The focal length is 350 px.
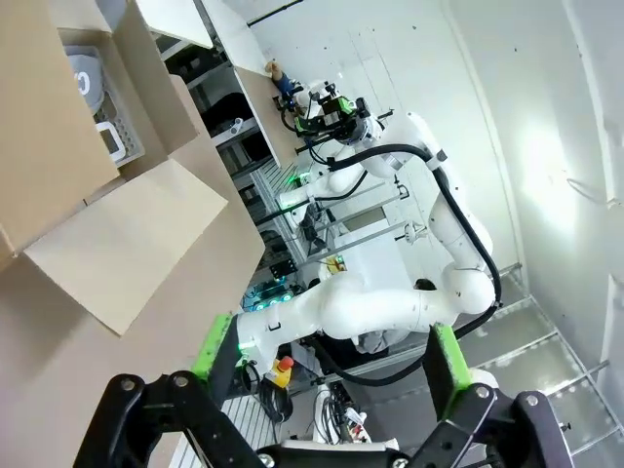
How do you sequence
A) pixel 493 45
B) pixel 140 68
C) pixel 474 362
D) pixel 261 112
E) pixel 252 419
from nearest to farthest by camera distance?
pixel 140 68, pixel 252 419, pixel 261 112, pixel 493 45, pixel 474 362

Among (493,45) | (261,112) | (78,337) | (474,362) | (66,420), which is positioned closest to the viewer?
(66,420)

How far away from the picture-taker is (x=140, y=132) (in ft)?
1.704

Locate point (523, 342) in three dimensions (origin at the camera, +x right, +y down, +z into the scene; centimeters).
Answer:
(181.5, 89.2, 258.8)

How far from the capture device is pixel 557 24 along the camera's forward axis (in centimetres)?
124.3

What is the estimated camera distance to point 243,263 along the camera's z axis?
90.3cm

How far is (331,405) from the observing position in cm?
113.3

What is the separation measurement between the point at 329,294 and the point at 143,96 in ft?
1.977

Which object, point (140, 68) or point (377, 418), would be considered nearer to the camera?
point (140, 68)

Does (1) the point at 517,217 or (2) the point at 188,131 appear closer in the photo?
(2) the point at 188,131

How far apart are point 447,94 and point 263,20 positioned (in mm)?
1779

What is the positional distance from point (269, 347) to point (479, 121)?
2.868 metres

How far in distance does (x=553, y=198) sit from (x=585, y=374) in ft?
4.485

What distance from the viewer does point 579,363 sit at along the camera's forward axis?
6.857 feet

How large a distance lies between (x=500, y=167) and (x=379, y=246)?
1.856m

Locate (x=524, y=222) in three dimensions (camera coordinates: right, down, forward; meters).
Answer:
(1.929, -0.149, 2.832)

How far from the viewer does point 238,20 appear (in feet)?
6.779

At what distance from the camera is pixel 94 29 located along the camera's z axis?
0.411 meters

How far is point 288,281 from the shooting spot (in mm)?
2264

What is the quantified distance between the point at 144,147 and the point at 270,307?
0.532m

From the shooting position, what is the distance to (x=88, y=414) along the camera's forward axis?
0.331 m

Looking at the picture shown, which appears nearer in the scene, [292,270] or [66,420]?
[66,420]

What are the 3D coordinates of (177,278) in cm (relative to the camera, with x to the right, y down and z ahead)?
(-25.1, 7.3, 62.5)
